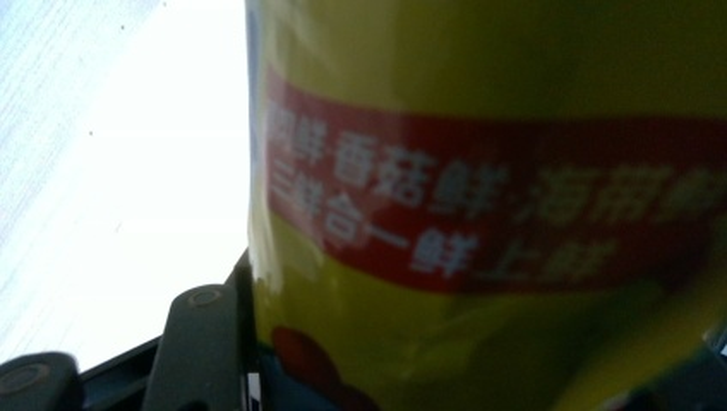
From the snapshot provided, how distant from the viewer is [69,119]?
7.16 inches

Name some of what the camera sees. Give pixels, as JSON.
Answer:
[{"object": "red band", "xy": [480, 213]}]

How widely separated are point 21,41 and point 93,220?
0.383ft

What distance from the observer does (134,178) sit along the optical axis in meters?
0.246

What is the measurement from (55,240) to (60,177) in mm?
43

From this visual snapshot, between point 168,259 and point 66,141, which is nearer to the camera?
point 66,141

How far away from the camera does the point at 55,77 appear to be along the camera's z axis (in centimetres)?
16.6

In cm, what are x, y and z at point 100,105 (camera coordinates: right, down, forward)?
(-13.7, -5.3, 19.3)

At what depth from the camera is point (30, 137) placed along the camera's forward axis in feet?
0.557

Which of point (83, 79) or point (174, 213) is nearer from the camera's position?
point (83, 79)

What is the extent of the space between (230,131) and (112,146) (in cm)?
11.5

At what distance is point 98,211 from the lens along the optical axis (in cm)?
23.1

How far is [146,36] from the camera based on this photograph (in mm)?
198

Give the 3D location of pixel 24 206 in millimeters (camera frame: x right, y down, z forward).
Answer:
(-169, 0, 185)

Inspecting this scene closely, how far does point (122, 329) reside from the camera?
1.073 ft

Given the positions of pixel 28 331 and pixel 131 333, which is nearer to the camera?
pixel 28 331

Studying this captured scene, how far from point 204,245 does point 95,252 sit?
0.143 metres

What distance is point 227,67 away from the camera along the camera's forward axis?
0.273 m
